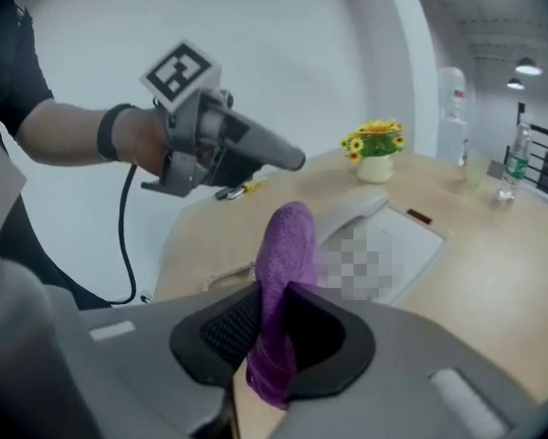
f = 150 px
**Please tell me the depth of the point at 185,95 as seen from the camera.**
3.9 in

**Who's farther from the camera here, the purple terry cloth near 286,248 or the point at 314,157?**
The point at 314,157

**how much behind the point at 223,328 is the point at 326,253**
5.6 in

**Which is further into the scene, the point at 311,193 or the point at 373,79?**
The point at 373,79

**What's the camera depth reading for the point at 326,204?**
14.8 in

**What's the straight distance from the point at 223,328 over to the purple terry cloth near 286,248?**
2.5 in

